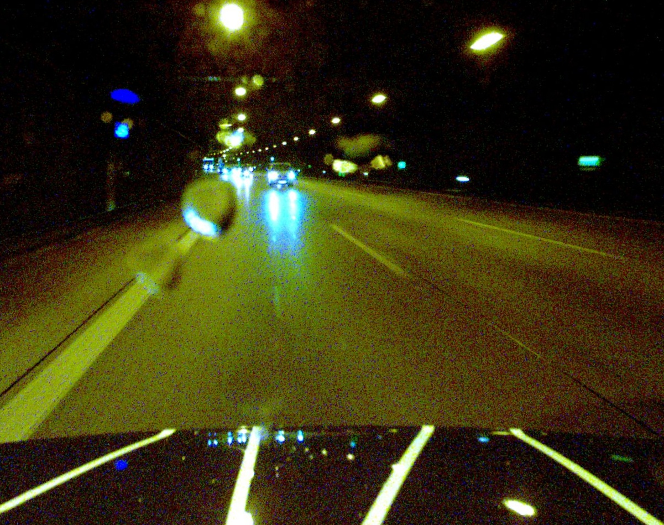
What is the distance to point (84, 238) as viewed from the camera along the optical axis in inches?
462

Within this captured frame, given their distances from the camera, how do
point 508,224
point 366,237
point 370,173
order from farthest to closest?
point 370,173
point 508,224
point 366,237

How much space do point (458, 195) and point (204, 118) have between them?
60.2 ft

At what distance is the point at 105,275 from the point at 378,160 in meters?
36.4

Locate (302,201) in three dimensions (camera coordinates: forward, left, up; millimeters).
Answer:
(23385, 1373, 2794)

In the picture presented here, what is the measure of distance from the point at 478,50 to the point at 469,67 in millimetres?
2540

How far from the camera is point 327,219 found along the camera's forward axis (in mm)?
15693

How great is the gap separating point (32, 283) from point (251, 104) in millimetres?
20983

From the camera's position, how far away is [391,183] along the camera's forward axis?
121 feet

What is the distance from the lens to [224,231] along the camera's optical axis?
13208 mm

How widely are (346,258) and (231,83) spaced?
42.9 feet

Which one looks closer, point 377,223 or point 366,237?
point 366,237

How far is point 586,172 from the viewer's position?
17578 millimetres

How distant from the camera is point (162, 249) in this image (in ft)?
34.7

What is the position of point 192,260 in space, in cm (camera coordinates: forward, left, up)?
(917, 257, 2)

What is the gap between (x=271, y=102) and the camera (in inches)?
996

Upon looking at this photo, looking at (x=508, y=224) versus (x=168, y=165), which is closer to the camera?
(x=508, y=224)

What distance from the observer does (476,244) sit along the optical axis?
10.4 meters

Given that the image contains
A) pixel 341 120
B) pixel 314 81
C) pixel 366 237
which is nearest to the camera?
pixel 366 237

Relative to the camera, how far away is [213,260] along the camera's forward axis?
922 centimetres

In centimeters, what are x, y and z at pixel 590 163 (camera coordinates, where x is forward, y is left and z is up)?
(1716, -817, 322)

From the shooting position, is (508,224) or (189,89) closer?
(508,224)

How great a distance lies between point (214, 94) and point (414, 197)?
1061cm
